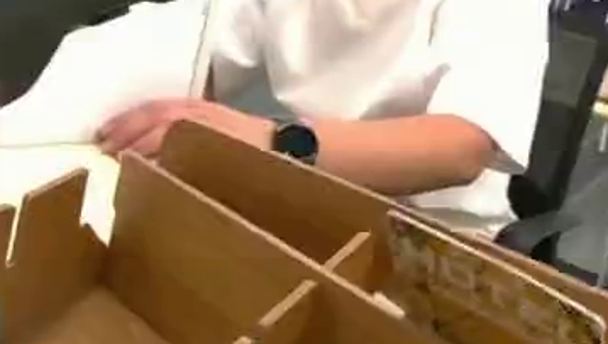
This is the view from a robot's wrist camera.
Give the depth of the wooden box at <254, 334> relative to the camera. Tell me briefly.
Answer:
Approximately 20.5cm.
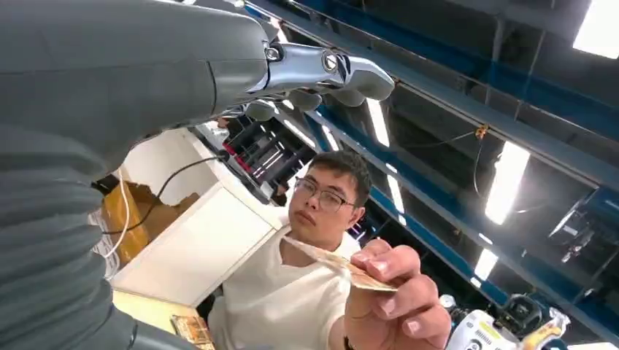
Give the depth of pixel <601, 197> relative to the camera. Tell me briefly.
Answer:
Approximately 169.5cm.
